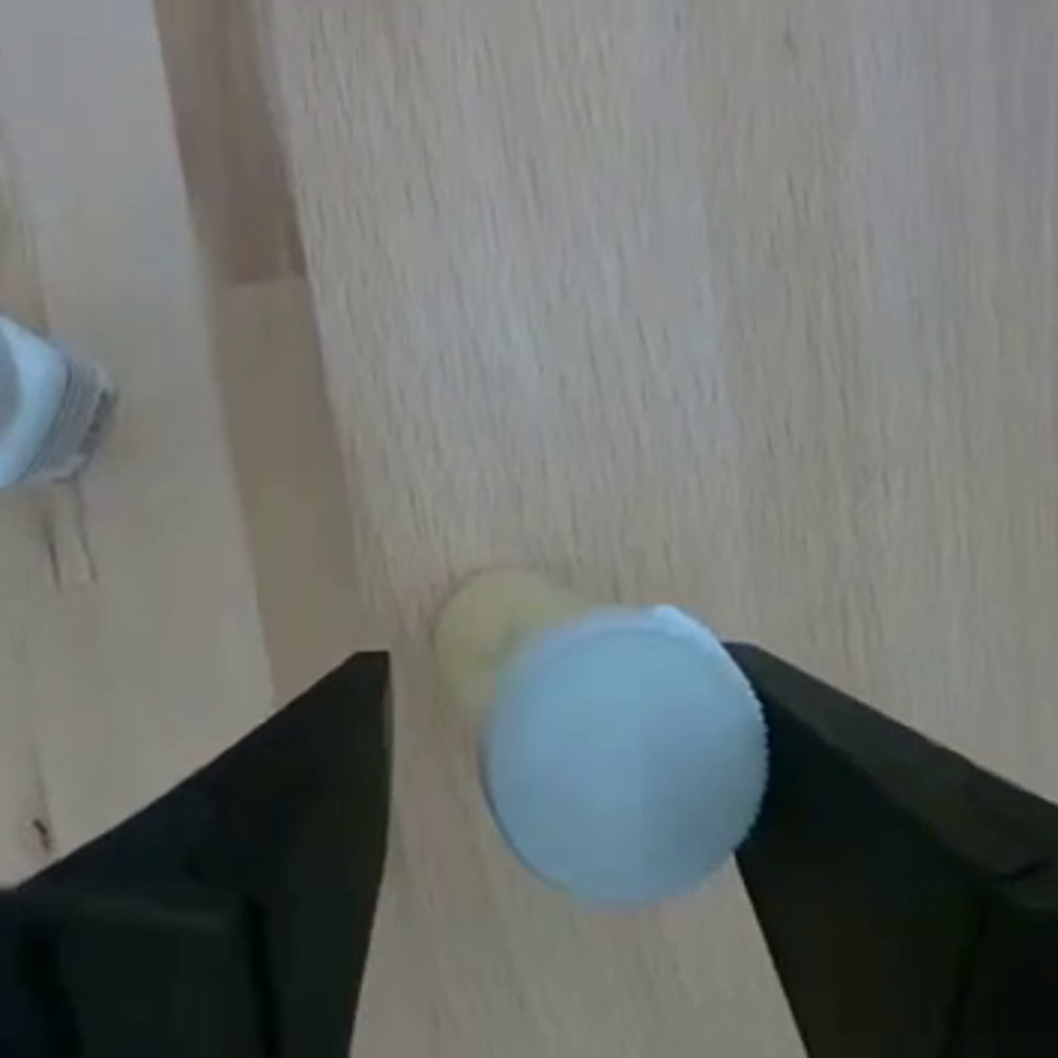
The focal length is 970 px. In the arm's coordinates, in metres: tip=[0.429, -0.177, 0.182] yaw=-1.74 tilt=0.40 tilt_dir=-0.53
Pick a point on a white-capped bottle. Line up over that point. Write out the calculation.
White-capped bottle: at (620, 751)
Spot straight below the gripper: (555, 692)
Gap right in the picture ~ 0.000 m
Gap up in the picture ~ -0.001 m
Picture right, in the arm's axes = (cos(yaw), sin(yaw)) = (cos(-1.74), sin(-1.74)) = (-0.168, -0.986)
Picture up, in the arm's axes = (-sin(yaw), cos(yaw)) = (0.986, -0.168)
Move = gap right * picture right + gap up * picture up = 0.000 * (-0.168, -0.986) + (-0.001) * (0.986, -0.168) = (-0.001, 0.000) m
Target = tip + move = (0.429, -0.177) + (-0.001, 0.000) = (0.428, -0.177) m
Length of the move = sqrt((-0.001)**2 + 0.000**2) = 0.001 m
Lined up already (within 0.02 m)? 0.001 < 0.02, so yes
